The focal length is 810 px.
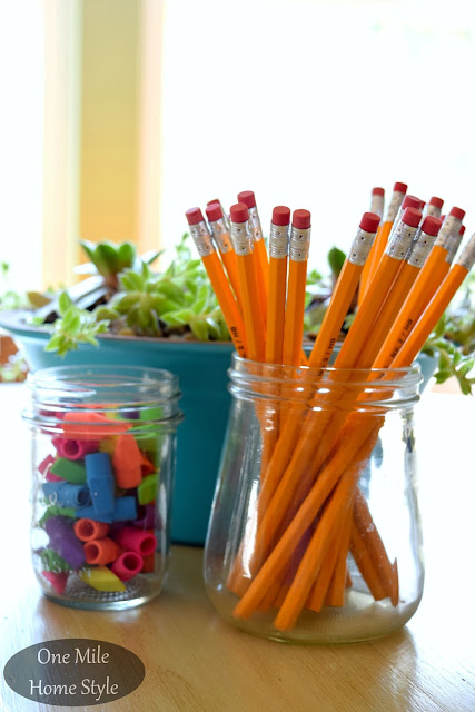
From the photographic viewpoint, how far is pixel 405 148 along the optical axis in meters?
3.25

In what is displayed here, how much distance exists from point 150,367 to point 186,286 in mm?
78

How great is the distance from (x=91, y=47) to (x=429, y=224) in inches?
112

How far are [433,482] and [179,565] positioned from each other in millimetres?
372

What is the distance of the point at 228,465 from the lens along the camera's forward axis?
1.55ft

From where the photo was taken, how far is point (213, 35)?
3.10m

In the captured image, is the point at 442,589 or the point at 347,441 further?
the point at 442,589

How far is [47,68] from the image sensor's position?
289cm

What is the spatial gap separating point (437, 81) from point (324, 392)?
309 centimetres

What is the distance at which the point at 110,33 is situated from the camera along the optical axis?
9.73ft

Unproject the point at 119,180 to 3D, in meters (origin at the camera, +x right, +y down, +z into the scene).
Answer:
(-0.44, -0.66, 3.04)

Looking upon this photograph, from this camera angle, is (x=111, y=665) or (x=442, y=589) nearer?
(x=111, y=665)

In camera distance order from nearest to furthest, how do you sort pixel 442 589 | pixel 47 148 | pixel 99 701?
pixel 99 701 < pixel 442 589 < pixel 47 148

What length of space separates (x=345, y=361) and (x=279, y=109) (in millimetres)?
2897

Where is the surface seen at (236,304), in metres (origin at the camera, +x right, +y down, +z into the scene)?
(0.00, -0.03, 0.47)

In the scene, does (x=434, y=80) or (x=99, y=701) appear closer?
(x=99, y=701)

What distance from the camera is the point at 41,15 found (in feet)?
9.45

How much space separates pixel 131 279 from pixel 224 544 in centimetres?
20

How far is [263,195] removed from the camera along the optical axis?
324 cm

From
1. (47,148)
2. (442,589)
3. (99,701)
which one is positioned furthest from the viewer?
(47,148)

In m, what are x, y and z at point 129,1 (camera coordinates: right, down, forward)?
(-0.40, -1.30, 2.96)

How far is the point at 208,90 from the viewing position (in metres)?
3.13

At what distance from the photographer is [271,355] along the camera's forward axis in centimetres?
44
